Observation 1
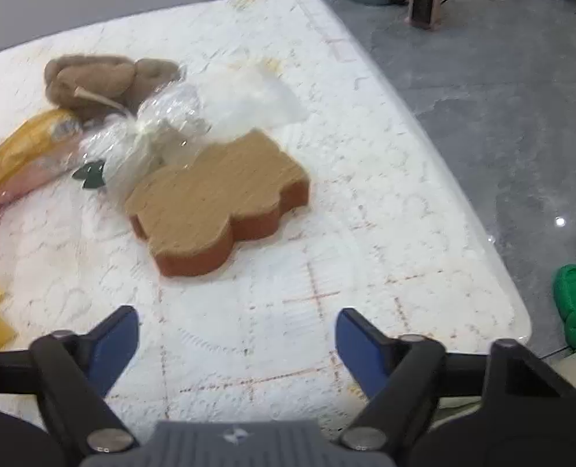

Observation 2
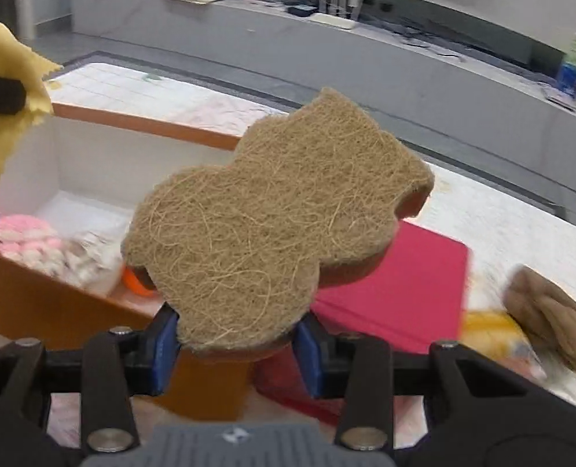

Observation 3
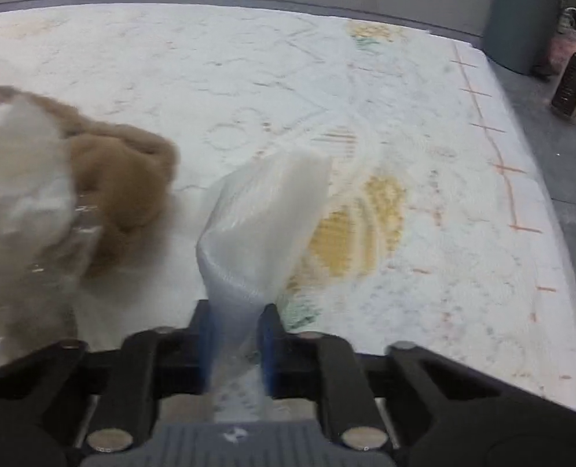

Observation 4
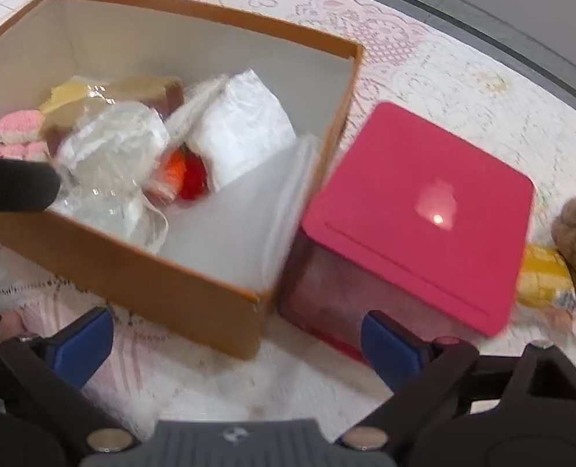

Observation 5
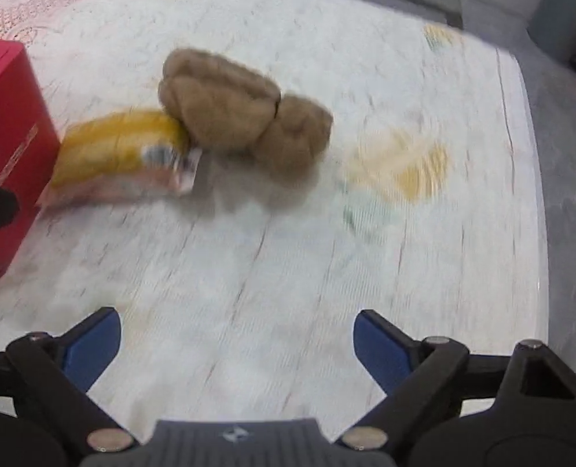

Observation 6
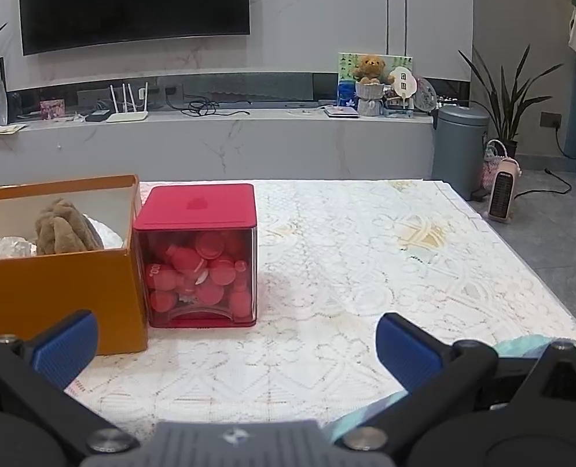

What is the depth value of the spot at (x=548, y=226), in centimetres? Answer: 157.7 cm
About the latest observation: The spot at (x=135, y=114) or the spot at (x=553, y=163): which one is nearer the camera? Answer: The spot at (x=135, y=114)
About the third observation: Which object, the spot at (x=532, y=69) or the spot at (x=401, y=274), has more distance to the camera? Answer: The spot at (x=532, y=69)
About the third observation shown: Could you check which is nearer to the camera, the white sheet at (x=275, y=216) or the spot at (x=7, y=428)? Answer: The spot at (x=7, y=428)
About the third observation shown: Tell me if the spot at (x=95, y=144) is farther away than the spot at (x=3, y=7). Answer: No
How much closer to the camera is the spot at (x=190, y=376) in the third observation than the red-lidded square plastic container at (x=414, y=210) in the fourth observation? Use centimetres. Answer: 13.4 cm
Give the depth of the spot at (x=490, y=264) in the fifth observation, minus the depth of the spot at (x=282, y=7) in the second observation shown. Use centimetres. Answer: -149.9 cm
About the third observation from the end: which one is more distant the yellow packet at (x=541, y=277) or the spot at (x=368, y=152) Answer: The yellow packet at (x=541, y=277)
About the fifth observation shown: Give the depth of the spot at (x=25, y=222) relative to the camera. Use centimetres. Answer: 26.2 cm
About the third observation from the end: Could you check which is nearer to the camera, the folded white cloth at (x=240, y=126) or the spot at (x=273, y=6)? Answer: The folded white cloth at (x=240, y=126)
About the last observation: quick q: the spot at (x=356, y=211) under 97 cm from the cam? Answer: Yes
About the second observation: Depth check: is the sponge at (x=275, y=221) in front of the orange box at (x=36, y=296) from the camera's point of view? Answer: Yes
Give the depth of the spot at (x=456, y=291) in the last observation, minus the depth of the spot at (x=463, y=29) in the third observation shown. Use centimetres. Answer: -82.1 cm
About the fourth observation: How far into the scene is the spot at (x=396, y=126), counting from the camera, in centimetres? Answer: 24.8 cm
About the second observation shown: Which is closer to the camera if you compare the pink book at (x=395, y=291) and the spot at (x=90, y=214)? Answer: The pink book at (x=395, y=291)
